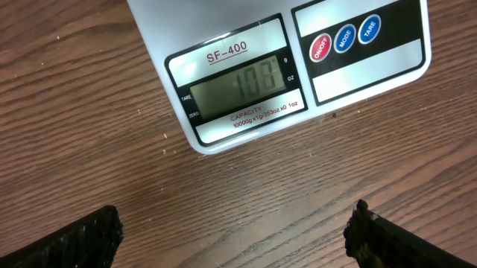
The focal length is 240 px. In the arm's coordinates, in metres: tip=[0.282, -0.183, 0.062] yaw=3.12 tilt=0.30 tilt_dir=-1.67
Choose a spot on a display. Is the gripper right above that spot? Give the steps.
Display: pixel (238, 84)
Where the gripper would land: (236, 168)
Error right in the picture ≈ 0.001 m
Error up in the picture ≈ 0.055 m
Picture right, in the arm's axes = (cos(yaw), sin(yaw)) = (cos(3.12), sin(3.12)) = (-1.000, 0.022)
Picture up, in the arm's axes = (-sin(yaw), cos(yaw)) = (-0.022, -1.000)
Move = error right × picture right + error up × picture up = 0.001 × (-1.000, 0.022) + 0.055 × (-0.022, -1.000) = (-0.002, -0.055) m
Target = tip + move = (0.282, -0.183) + (-0.002, -0.055) = (0.280, -0.238) m
Length of the move = √((-0.002)² + (-0.055)²) = 0.055 m
Lined up (within 0.02 m)? 0.055 ≥ 0.02, so no
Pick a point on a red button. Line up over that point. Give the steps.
Red button: pixel (321, 48)
Where the gripper would land: (236, 168)
Error right in the picture ≈ 0.047 m
Error up in the picture ≈ 0.075 m
Picture right, in the arm's axes = (cos(yaw), sin(yaw)) = (cos(3.12), sin(3.12)) = (-1.000, 0.022)
Picture up, in the arm's axes = (-sin(yaw), cos(yaw)) = (-0.022, -1.000)
Move = error right × picture right + error up × picture up = 0.047 × (-1.000, 0.022) + 0.075 × (-0.022, -1.000) = (-0.049, -0.074) m
Target = tip + move = (0.282, -0.183) + (-0.049, -0.074) = (0.233, -0.257) m
Length of the move = √((-0.049)² + (-0.074)²) = 0.089 m
Lined up before the move (within 0.02 m)? 0.089 ≥ 0.02, so no
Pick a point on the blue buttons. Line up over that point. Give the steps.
Blue buttons: pixel (344, 37)
Where the gripper would land: (236, 168)
Error right in the picture ≈ 0.060 m
Error up in the picture ≈ 0.081 m
Picture right, in the arm's axes = (cos(yaw), sin(yaw)) = (cos(3.12), sin(3.12)) = (-1.000, 0.022)
Picture up, in the arm's axes = (-sin(yaw), cos(yaw)) = (-0.022, -1.000)
Move = error right × picture right + error up × picture up = 0.060 × (-1.000, 0.022) + 0.081 × (-0.022, -1.000) = (-0.062, -0.080) m
Target = tip + move = (0.282, -0.183) + (-0.062, -0.080) = (0.220, -0.263) m
Length of the move = √((-0.062)² + (-0.080)²) = 0.101 m
Lined up before the move (within 0.02 m)? 0.101 ≥ 0.02, so no
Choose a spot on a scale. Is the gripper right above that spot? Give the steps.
Scale: pixel (223, 30)
Where the gripper would land: (236, 168)
Error right in the picture ≈ -0.008 m
Error up in the picture ≈ 0.083 m
Picture right, in the arm's axes = (cos(yaw), sin(yaw)) = (cos(3.12), sin(3.12)) = (-1.000, 0.022)
Picture up, in the arm's axes = (-sin(yaw), cos(yaw)) = (-0.022, -1.000)
Move = error right × picture right + error up × picture up = -0.008 × (-1.000, 0.022) + 0.083 × (-0.022, -1.000) = (0.006, -0.083) m
Target = tip + move = (0.282, -0.183) + (0.006, -0.083) = (0.288, -0.266) m
Length of the move = √(0.006² + (-0.083)²) = 0.083 m
Lined up (within 0.02 m)? 0.083 ≥ 0.02, so no
